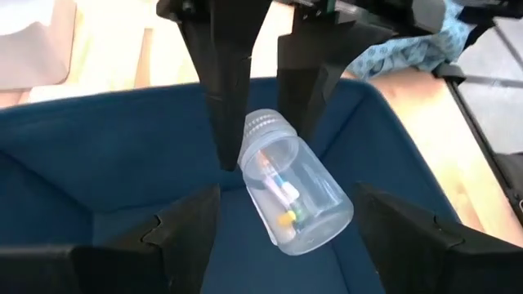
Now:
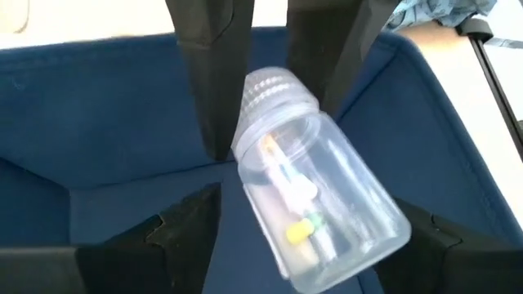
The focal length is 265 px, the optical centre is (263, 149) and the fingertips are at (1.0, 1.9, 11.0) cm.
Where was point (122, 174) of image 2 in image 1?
[139, 196]
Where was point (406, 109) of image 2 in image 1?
[376, 140]
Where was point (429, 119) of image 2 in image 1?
[393, 148]
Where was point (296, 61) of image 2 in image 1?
[282, 105]
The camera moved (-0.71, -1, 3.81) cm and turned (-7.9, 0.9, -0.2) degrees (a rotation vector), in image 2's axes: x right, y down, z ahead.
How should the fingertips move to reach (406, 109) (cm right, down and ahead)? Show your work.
In image 1: (376, 140)
Lens distortion: small
With the camera's turn undone = (376, 140) rotated by (7.9, -0.9, 0.2) degrees = (373, 104)
Parallax in x = 373 - 406 = -33 px
Pixels from centre = 373 - 263 = 110 px
Depth = (focal length × move right - pixels from centre × move ahead) / parallax = (265 × (-0.71) - 110 × 3.81) / (-33) = (-188.15 - 419.1) / (-33) = -607.25 / (-33) = 18.4 cm
Right of the camera = (x - centre x) × depth / focal length = (406 - 263) × 18.4 / 265 = 9.9 cm
Down from the camera = (y - centre y) × depth / focal length = (109 - 149) × 18.4 / 265 = -2.8 cm
Offset = (right, down, depth) - fingertips = (9.9, -2.8, 18.4) - (1.0, 1.9, 11.0) = (8.9, -4.7, 7.4) cm
Would closing now pinch that exact spot? no
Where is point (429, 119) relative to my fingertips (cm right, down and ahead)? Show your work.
In image 1: (393, 148)
Lens distortion: small
With the camera's turn undone = (393, 148) rotated by (7.9, -0.9, 0.2) degrees = (389, 112)
Parallax in x = 389 - 429 = -40 px
Pixels from centre = 389 - 263 = 126 px
Depth = (focal length × move right - pixels from centre × move ahead) / parallax = (265 × (-0.71) - 126 × 3.81) / (-40) = (-188.15 - 480.06) / (-40) = -668.21 / (-40) = 16.7 cm
Right of the camera = (x - centre x) × depth / focal length = (429 - 263) × 16.7 / 265 = 10.5 cm
Down from the camera = (y - centre y) × depth / focal length = (119 - 149) × 16.7 / 265 = -1.9 cm
Offset = (right, down, depth) - fingertips = (10.5, -1.9, 16.7) - (1.0, 1.9, 11.0) = (9.5, -3.8, 5.7) cm
Would closing now pinch that exact spot? no
